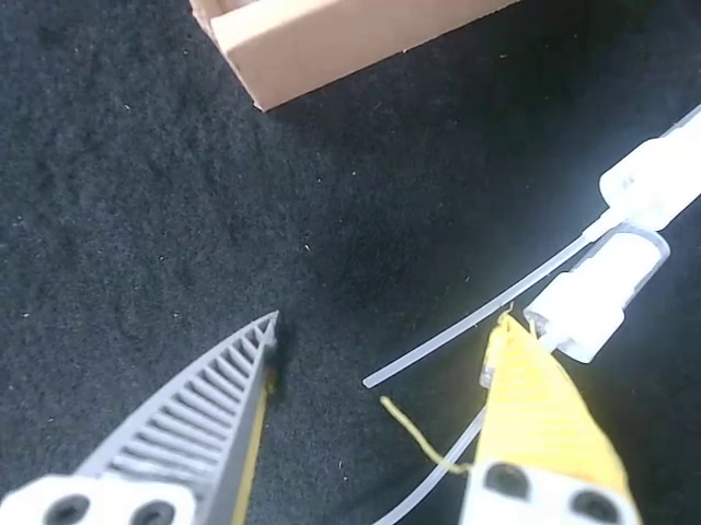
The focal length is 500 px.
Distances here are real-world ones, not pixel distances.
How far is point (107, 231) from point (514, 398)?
0.14 meters

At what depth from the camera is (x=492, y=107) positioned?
168 millimetres

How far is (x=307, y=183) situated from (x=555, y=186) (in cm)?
8.3

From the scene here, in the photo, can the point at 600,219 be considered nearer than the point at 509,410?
No

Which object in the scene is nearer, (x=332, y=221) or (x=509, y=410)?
(x=509, y=410)

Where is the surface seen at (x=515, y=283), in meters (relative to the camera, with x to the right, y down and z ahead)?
(0.058, 0.009, 0.165)

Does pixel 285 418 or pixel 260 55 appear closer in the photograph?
pixel 260 55

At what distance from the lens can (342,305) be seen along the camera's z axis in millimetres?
168

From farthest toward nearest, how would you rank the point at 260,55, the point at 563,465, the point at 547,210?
the point at 547,210
the point at 260,55
the point at 563,465

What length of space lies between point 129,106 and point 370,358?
120mm

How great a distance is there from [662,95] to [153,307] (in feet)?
0.60

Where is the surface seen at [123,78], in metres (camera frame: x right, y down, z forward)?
(-0.075, -0.063, 0.175)

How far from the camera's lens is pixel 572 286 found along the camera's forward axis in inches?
5.95

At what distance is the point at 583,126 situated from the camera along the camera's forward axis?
6.53 inches

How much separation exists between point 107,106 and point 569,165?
159 millimetres

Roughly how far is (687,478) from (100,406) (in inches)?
7.69

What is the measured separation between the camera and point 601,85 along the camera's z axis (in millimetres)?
166

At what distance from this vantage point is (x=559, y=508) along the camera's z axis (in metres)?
0.07

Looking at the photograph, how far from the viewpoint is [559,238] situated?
16.5 cm

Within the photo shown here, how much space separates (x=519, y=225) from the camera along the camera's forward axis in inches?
6.53

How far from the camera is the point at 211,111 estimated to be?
0.567 feet

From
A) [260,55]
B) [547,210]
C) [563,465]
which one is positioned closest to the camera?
[563,465]

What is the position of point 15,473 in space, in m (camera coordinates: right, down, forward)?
(-0.111, 0.074, 0.171)
